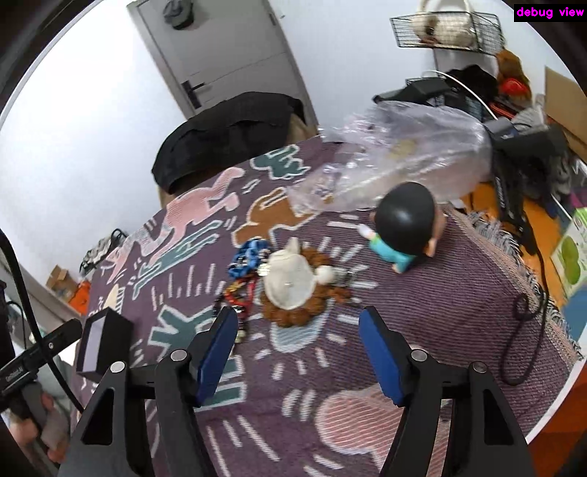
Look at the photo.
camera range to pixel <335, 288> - 210 millimetres.
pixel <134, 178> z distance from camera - 1333 millimetres.
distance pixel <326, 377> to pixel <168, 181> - 630 millimetres.
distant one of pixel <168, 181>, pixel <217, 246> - Pixel <168, 181>.
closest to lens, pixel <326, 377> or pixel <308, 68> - Pixel <326, 377>.
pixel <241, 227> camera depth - 350 millimetres.
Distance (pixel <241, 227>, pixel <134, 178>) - 1608 millimetres.
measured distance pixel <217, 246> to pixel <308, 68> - 1456 millimetres.
